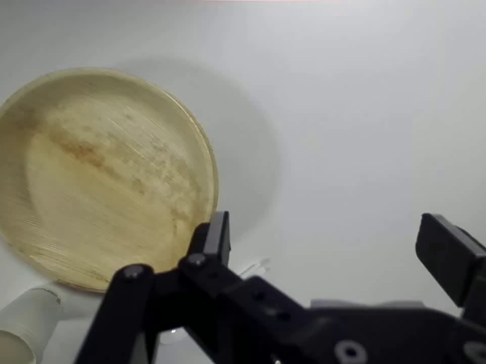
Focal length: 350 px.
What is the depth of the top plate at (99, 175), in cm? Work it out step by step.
Physical span: about 24.9 cm
Edge pixels: (32, 265), (157, 88)
Span in the image = sqrt((157 - 32)^2 + (265 - 88)^2) = 217 px
Distance from the camera = focal length * physical span / span in the image = 350 * 24.9 / 217 = 40.2 cm
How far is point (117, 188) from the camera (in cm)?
40.5
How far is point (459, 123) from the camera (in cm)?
45.4
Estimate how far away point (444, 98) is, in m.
0.44
